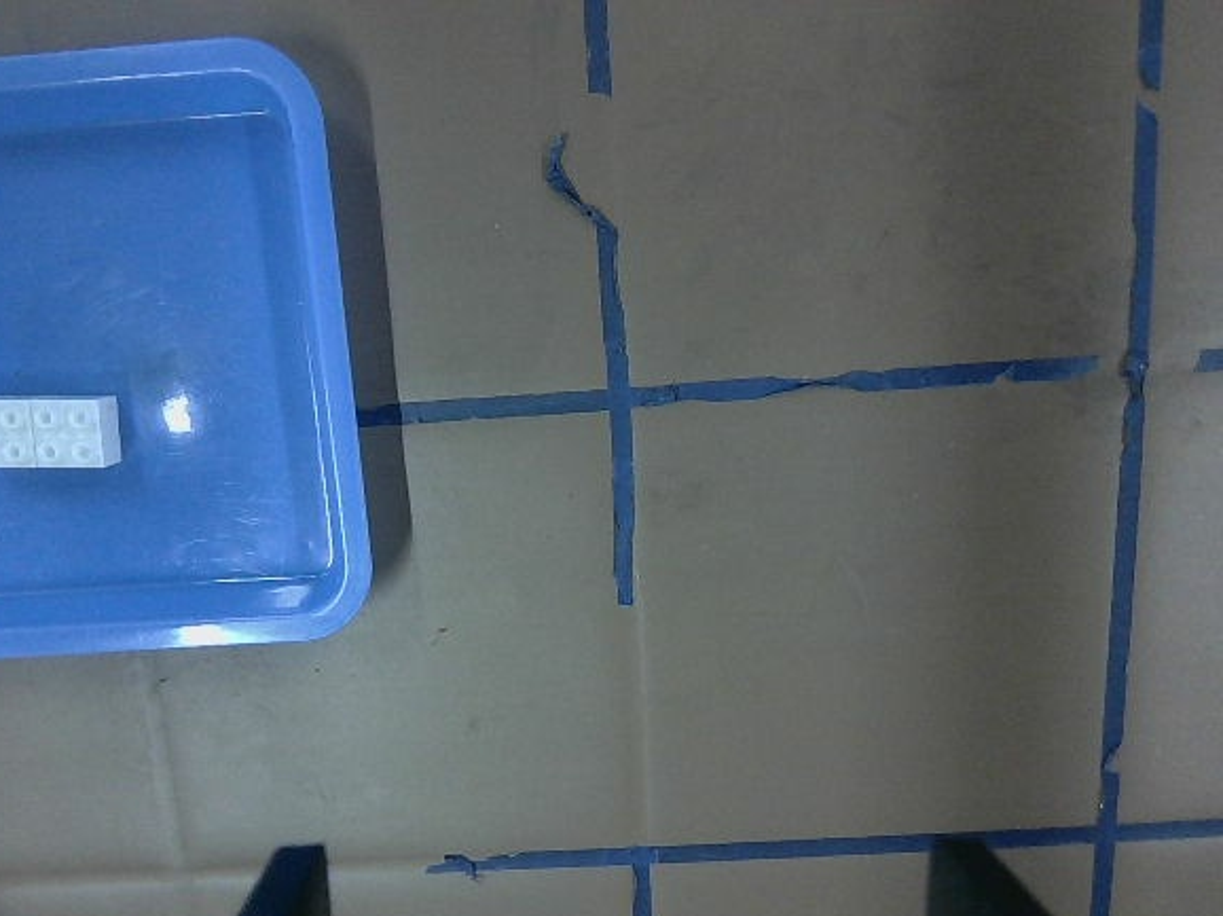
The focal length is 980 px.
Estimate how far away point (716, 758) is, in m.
0.498
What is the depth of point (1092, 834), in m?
0.502
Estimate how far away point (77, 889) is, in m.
0.528
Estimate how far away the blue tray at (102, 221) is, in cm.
43.2
